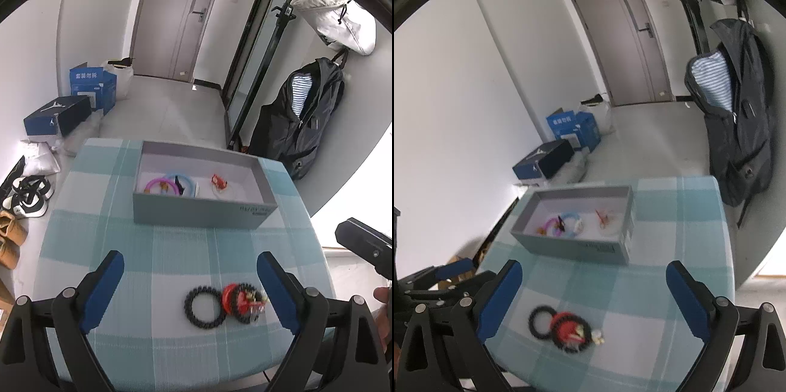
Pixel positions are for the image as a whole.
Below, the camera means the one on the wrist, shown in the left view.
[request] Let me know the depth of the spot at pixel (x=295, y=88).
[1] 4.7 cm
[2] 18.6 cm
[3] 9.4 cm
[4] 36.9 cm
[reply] 4
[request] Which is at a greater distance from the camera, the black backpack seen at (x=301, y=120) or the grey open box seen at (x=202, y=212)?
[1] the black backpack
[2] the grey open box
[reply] 1
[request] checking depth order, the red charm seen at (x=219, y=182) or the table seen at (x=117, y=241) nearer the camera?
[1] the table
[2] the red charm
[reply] 1
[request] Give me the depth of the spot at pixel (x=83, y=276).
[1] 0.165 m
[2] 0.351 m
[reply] 1
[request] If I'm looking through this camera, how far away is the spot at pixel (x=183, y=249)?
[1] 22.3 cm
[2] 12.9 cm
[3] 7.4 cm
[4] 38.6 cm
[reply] 1
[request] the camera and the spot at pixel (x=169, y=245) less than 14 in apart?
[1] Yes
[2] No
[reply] 1
